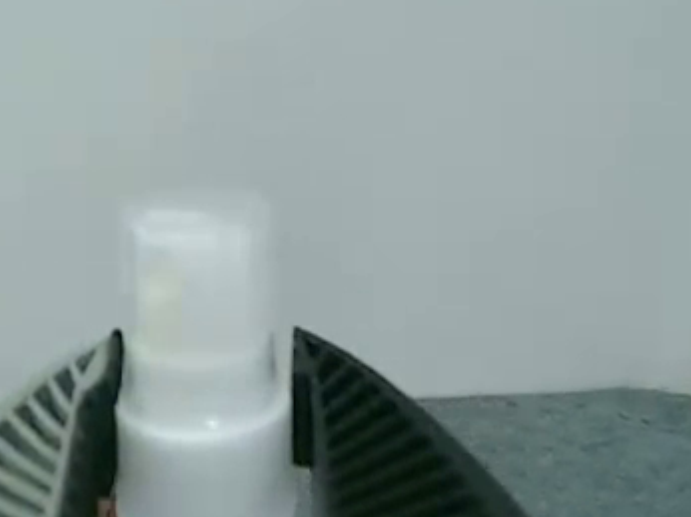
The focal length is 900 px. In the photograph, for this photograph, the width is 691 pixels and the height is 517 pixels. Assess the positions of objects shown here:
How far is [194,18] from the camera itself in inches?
20.55

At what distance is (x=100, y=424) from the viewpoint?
0.113 metres

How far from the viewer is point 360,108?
0.605 m

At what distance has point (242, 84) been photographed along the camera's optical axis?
1.829 ft

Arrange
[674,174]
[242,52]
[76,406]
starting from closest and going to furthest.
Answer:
1. [76,406]
2. [242,52]
3. [674,174]

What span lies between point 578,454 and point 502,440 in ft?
0.182

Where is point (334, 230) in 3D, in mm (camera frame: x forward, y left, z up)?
(645, 8, 20)

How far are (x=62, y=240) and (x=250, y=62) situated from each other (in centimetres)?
16.4

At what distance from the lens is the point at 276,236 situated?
0.620 metres

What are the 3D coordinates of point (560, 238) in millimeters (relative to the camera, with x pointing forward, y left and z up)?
(740, -169, 17)

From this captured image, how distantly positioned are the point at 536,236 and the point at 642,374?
0.734ft

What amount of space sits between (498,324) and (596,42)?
0.235m

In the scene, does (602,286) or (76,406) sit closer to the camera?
(76,406)

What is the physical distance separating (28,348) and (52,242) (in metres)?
0.079

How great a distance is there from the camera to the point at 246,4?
533 millimetres

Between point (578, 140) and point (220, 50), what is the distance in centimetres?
29.8

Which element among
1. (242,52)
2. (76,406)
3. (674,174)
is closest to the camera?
(76,406)

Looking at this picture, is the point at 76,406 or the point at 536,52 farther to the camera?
the point at 536,52

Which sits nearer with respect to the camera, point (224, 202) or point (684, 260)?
point (224, 202)

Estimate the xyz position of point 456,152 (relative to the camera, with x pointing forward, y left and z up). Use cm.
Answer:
(65.6, -7.9, 7.6)

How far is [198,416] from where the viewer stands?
0.116 metres

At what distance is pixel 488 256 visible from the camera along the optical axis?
718mm

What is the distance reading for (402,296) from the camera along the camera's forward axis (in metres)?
0.702
